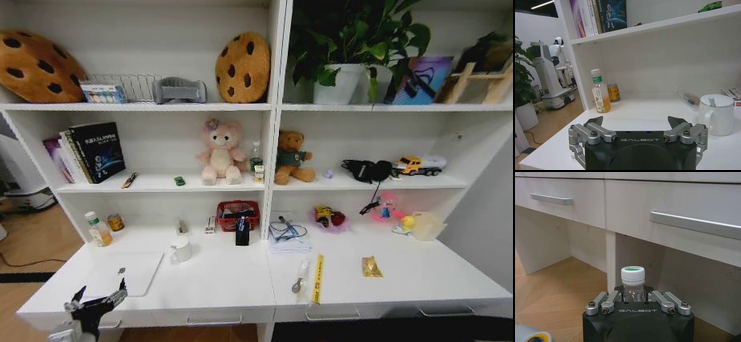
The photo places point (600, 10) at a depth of 57.4 cm.
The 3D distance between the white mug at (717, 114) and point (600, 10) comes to 56.6 cm.
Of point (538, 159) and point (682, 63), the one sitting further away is point (682, 63).
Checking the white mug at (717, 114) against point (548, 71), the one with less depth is the white mug at (717, 114).
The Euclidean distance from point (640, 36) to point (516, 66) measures 208.6 cm.
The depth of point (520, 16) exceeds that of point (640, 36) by 296.5 cm.
